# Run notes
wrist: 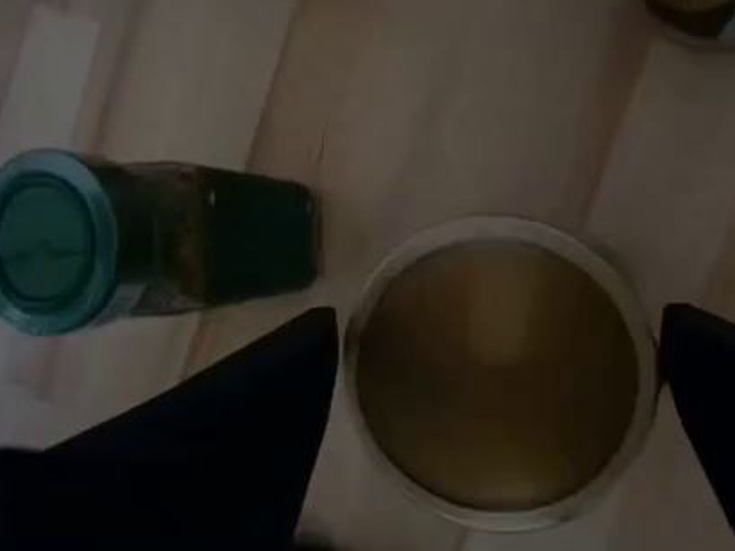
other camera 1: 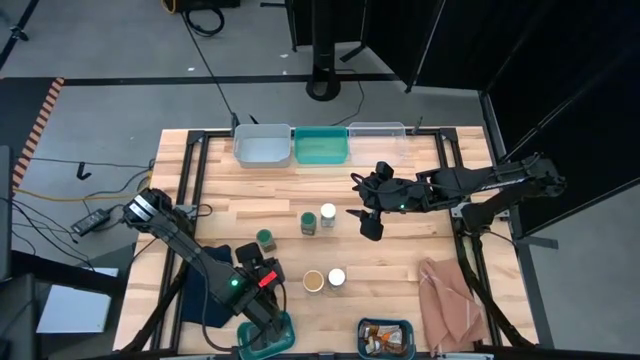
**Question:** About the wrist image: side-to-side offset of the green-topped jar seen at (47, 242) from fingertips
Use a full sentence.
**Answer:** In the left-right direction, the green-topped jar seen at (47, 242) is displaced from the claw by 106 millimetres left.

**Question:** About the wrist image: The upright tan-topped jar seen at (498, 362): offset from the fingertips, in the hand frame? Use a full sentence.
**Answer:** Reaching the upright tan-topped jar seen at (498, 362) means the fingers travel 1 millimetre left, 3 millimetres down and 5 millimetres back.

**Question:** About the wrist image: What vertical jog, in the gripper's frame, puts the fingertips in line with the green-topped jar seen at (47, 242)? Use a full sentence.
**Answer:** In the wrist view, the vertical jog that puts the tool tip in line with the green-topped jar seen at (47, 242) is 7 millimetres up.

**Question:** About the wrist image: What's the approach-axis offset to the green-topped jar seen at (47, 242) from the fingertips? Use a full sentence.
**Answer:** The forward distance from the fingertips along the gripper's pointing direction to the green-topped jar seen at (47, 242) is 31 millimetres.

